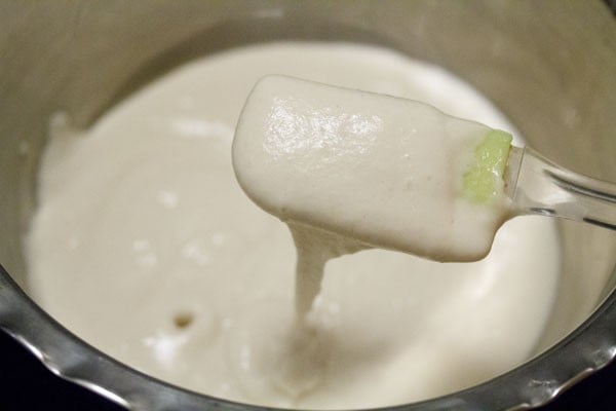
Prompt: What's the camera depth reading for the urad dal batter at pixel (232, 260)? Round it.
Response: 46cm

Prompt: What's the camera depth reading for point (75, 219)? Round it.
Response: 47cm

Prompt: What's the camera depth reading for point (444, 247)? Round it.
Response: 34cm

Prompt: What's the camera depth reading for point (251, 59)? Round it.
Response: 53cm

Prompt: What's the camera depth reading for point (42, 112)? Round it.
Response: 49cm

Prompt: How far is point (42, 112) to the urad dal batter at pixel (232, 260)? Round it.
Response: 10cm

